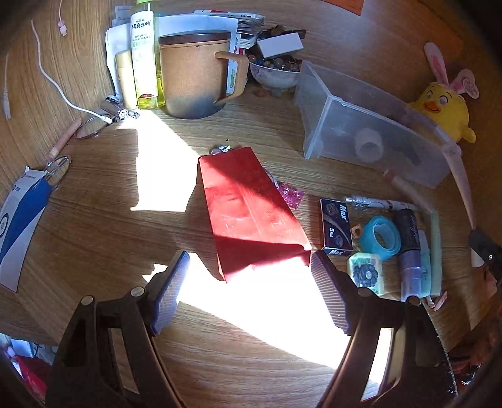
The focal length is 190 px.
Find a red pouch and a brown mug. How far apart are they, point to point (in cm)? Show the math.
Red pouch: pixel (257, 231), depth ~ 11.6 cm
Brown mug: pixel (194, 64), depth ~ 16.3 cm
Difference across the image ~ 18.0 cm
Depth difference = 16.3 - 11.6 = 4.7 cm
Straight-line distance = sqrt(difference across the image**2 + depth difference**2) = sqrt(18.0**2 + 4.7**2) = 18.6 cm
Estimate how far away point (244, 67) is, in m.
0.17
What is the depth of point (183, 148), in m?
0.19
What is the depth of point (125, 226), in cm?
13.4
